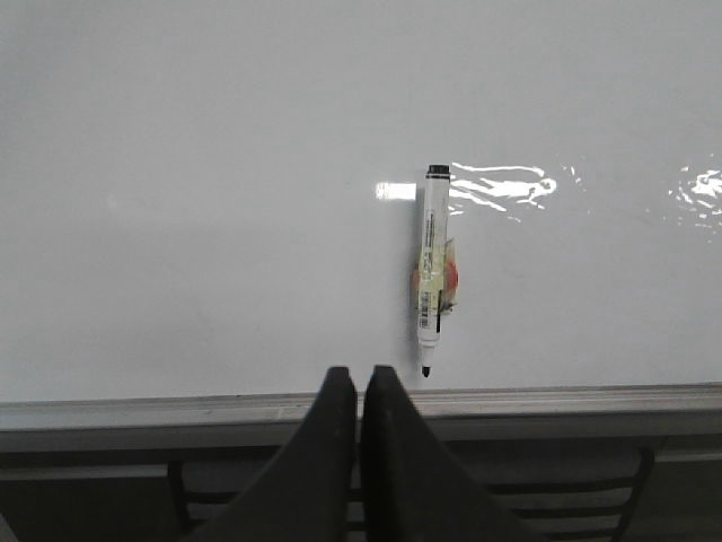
Q: Give the straight-line distance between the whiteboard at (x=204, y=192) and the tool tip. Round it.
A: The gap between the jaw tips and the whiteboard at (x=204, y=192) is about 27 cm.
